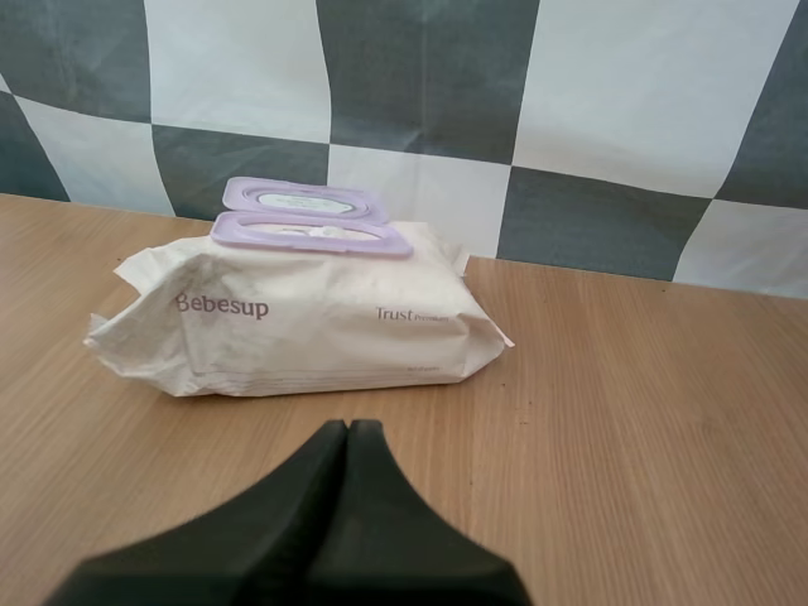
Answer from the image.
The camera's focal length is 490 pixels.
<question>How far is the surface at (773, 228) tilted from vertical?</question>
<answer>About 9 deg.</answer>
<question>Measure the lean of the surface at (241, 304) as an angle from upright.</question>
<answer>About 21 deg.</answer>
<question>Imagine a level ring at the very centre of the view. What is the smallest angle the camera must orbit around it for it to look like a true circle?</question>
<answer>About 55 deg.</answer>
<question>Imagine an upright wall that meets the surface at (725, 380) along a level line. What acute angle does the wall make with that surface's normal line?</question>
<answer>About 0 deg.</answer>
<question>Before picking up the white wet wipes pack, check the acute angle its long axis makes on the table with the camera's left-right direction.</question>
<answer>About 9 deg.</answer>
